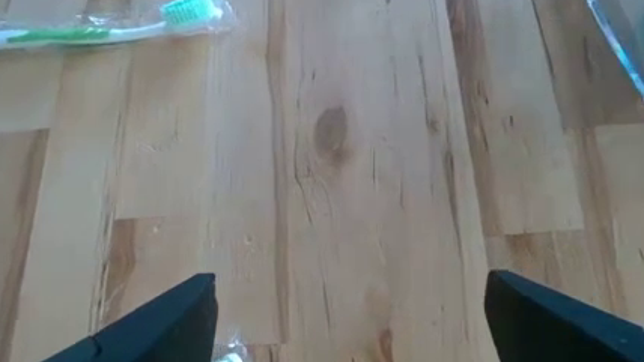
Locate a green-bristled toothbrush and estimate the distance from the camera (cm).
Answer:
(65, 36), 28.2 cm

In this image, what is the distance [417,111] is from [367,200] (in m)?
0.053

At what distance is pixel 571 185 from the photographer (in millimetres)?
221

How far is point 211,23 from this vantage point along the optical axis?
0.275 metres

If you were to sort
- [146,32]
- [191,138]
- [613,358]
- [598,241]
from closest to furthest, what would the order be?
[613,358]
[598,241]
[191,138]
[146,32]

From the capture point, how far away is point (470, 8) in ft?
0.872

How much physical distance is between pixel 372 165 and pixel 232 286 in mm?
87

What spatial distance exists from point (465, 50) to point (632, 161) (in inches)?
3.74

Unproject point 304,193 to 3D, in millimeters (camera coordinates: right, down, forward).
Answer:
(-8, 6, 234)

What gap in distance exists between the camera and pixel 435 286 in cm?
21.0

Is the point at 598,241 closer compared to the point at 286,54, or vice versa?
the point at 598,241

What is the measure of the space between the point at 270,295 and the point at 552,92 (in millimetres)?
168

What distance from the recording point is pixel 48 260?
236 mm

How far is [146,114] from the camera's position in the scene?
0.262 meters

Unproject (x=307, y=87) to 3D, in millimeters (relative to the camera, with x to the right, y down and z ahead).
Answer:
(-7, -49, 258)

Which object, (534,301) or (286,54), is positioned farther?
(286,54)

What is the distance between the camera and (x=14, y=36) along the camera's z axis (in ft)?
0.933

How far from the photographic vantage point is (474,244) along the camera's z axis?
21.5 cm
